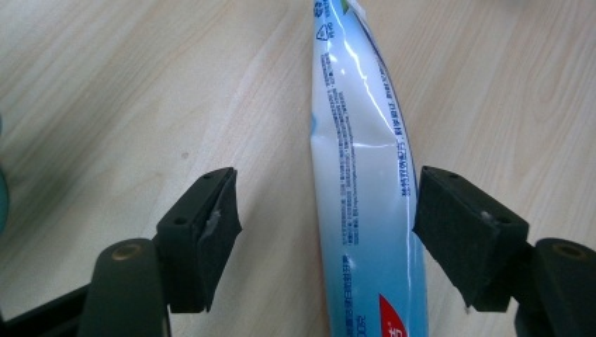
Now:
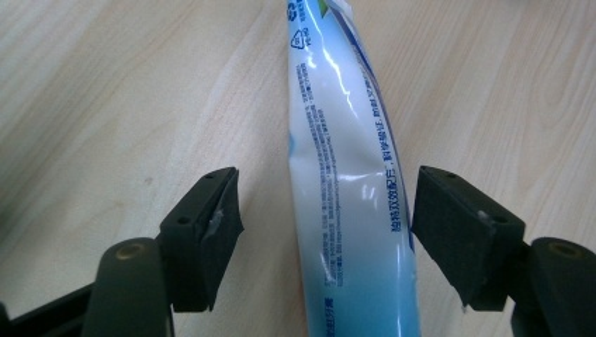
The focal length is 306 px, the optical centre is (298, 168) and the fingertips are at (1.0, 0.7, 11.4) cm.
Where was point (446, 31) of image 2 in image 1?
[449, 34]
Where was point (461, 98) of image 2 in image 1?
[462, 93]
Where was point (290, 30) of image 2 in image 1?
[315, 25]
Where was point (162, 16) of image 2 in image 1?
[200, 14]
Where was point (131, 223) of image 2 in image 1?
[169, 192]
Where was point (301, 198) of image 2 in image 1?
[321, 172]
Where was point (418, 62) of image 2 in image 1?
[424, 60]
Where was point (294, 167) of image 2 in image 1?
[315, 144]
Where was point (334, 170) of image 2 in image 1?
[351, 145]
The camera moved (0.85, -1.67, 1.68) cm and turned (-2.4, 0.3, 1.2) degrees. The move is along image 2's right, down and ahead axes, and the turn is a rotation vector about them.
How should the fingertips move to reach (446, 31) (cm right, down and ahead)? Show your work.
In image 1: (449, 34)
Lens distortion: small
Corrected for the turn = (449, 34) rotated by (2.4, -0.3, -1.2) degrees = (447, 16)
Shift in y = 16 - 31 = -15 px
Pixels from centre = 16 - 168 = -152 px
Depth = (focal length · move down - pixels from centre · move ahead) / shift = (306 · (-1.67) - (-152) · 1.68) / (-15) = (-511.02 - (-255.36)) / (-15) = -255.66 / (-15) = 17.0 cm
Right of the camera ≈ 8.4 cm
Down from the camera ≈ -7.8 cm
Offset = (right, down, depth) - fingertips = (8.4, -7.8, 17.0) - (1.0, 0.7, 11.4) = (7.4, -8.5, 5.6) cm
Between the fingers? no
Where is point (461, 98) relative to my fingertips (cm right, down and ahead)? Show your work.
In image 1: (462, 93)
Lens distortion: small
Corrected for the turn = (462, 93) rotated by (2.4, -0.3, -1.2) degrees = (460, 76)
Shift in y = 76 - 98 = -22 px
Pixels from centre = 76 - 168 = -92 px
Depth = (focal length · move down - pixels from centre · move ahead) / shift = (306 · (-1.67) - (-92) · 1.68) / (-22) = (-511.02 - (-154.56)) / (-22) = -356.46 / (-22) = 16.2 cm
Right of the camera = (x - centre x) · depth / focal length = (461 - 298) · 16.2 / 306 = 8.6 cm
Down from the camera = (y - centre y) · depth / focal length = (98 - 168) · 16.2 / 306 = -3.7 cm
Offset = (right, down, depth) - fingertips = (8.6, -3.7, 16.2) - (1.0, 0.7, 11.4) = (7.6, -4.4, 4.8) cm
Between the fingers? no
